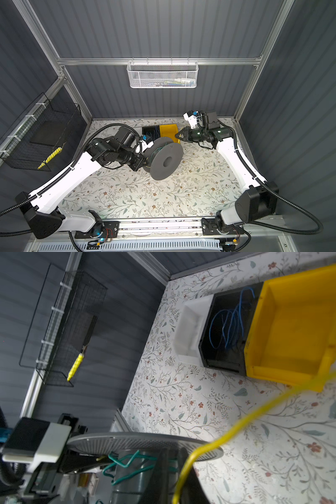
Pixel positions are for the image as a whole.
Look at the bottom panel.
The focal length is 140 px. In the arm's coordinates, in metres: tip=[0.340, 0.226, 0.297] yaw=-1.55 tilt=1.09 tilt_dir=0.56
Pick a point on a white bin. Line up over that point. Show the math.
White bin: pixel (189, 332)
Where the gripper would land: (272, 443)
Gap right in the picture ≈ -0.165 m
Gap up in the picture ≈ 0.331 m
Picture right, in the arm's axes = (cos(yaw), sin(yaw)) = (cos(-1.55), sin(-1.55)) = (0.021, -1.000)
Picture up, in the arm's axes = (-sin(yaw), cos(yaw)) = (1.000, 0.021)
Move = gap right · picture right + gap up · picture up = -0.165 · (0.021, -1.000) + 0.331 · (1.000, 0.021) = (0.328, 0.172) m
Target = tip + move = (0.340, 0.226) + (0.328, 0.172) = (0.668, 0.398) m
Length of the move = √(0.328² + 0.172²) = 0.370 m
Lined up already (within 0.02 m)? 0.370 ≥ 0.02, so no
